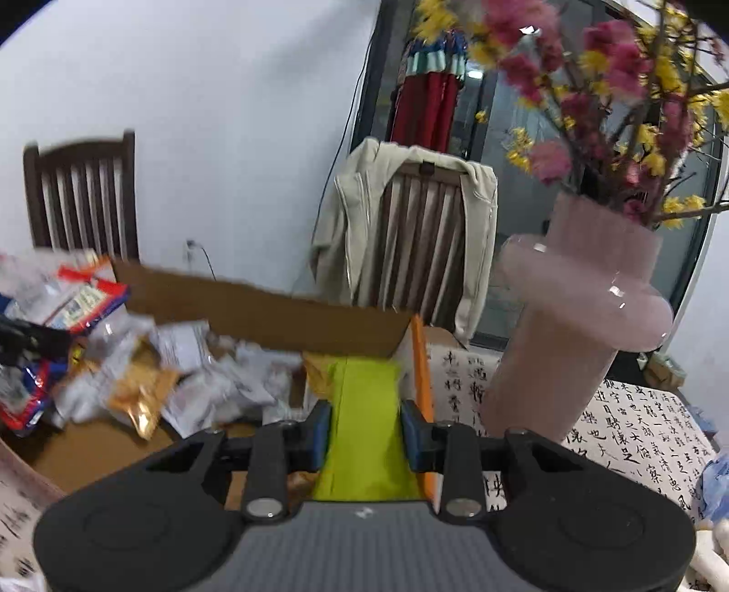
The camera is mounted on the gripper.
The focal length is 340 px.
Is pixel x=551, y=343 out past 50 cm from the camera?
No
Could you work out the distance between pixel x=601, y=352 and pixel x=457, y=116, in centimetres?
Approximately 157.9 cm.
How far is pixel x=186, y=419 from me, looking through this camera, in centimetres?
Maybe 19.8 cm.
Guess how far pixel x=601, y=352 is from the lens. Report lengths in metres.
It's 0.194 m away.
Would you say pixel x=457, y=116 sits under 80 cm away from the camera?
No
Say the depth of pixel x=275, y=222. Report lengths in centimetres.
Roughly 156.4 cm from the viewpoint.
